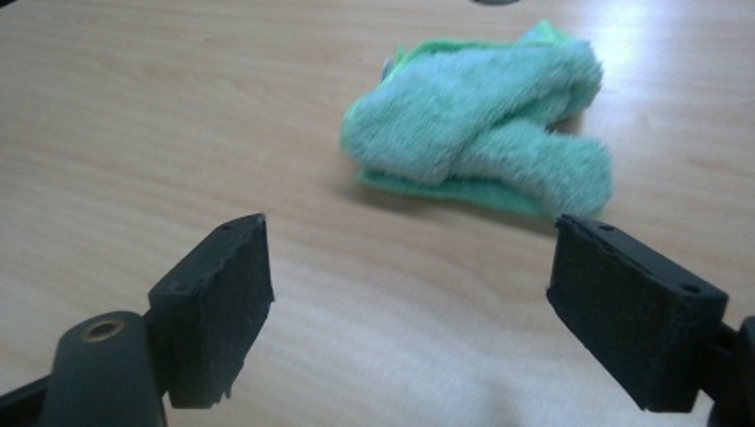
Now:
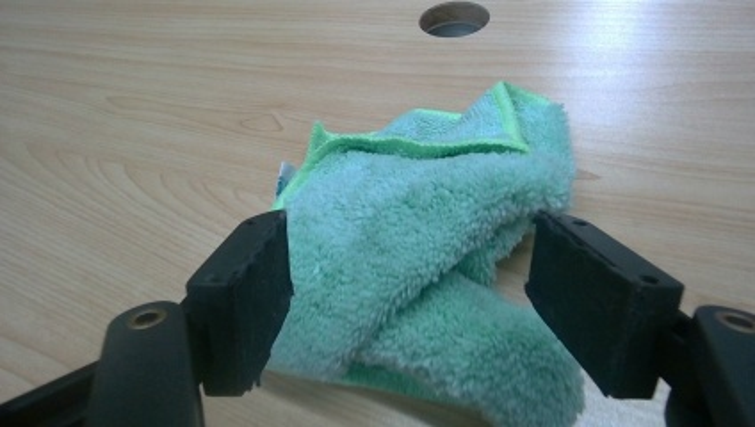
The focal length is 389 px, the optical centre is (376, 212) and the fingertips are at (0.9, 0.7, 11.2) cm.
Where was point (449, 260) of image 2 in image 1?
[523, 96]
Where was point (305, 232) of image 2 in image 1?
[421, 81]
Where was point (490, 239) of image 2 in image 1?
[547, 95]
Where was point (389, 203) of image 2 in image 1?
[479, 65]
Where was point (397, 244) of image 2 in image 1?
[489, 84]
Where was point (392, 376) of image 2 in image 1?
[479, 179]
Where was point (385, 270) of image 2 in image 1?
[481, 101]
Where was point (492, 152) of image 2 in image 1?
[544, 46]
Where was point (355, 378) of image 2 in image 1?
[449, 188]
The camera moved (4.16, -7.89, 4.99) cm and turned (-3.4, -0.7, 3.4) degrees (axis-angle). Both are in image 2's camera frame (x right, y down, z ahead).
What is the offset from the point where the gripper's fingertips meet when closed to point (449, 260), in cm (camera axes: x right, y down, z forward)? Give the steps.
Match in image 1: (523, 96)
Lens distortion: small
Without the rotation = (523, 96) rotated by (3.4, 0.7, -3.4) degrees = (524, 61)
Shift in y = 61 − 260 = -199 px
Pixels from centre = 61 − 212 = -151 px
Depth = (focal length × move down − pixels from centre × move ahead) / shift = (389 × (-7.89) − (-151) × 4.99) / (-199) = (-3069.21 − (-753.49)) / (-199) = -2315.72 / (-199) = 11.6 cm
Right of the camera = (x − centre x) × depth / focal length = (449 − 376) × 11.6 / 389 = 2.2 cm
Down from the camera = (y − centre y) × depth / focal length = (260 − 212) × 11.6 / 389 = 1.4 cm
From the fingertips = (right, down, depth) − fingertips = (2.2, 1.4, 11.6) − (0.9, 0.7, 11.2) = (1.3, 0.7, 0.4) cm
Is that point where the fingertips would close? yes
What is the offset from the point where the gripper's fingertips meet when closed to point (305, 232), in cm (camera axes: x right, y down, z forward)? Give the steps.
Match in image 1: (421, 81)
Lens distortion: small
Without the rotation = (421, 81) rotated by (3.4, 0.7, -3.4) degrees = (418, 52)
Shift in y = 52 − 232 = -180 px
Pixels from centre = 52 − 212 = -160 px
Depth = (focal length × move down − pixels from centre × move ahead) / shift = (389 × (-7.89) − (-160) × 4.99) / (-180) = (-3069.21 − (-798.4)) / (-180) = -2270.81 / (-180) = 12.6 cm
Right of the camera = (x − centre x) × depth / focal length = (305 − 376) × 12.6 / 389 = -2.3 cm
Down from the camera = (y − centre y) × depth / focal length = (232 − 212) × 12.6 / 389 = 0.6 cm
From the fingertips = (right, down, depth) − fingertips = (-2.3, 0.6, 12.6) − (0.9, 0.7, 11.2) = (-3.2, -0.1, 1.4) cm
Is that point where the fingertips would close? maybe
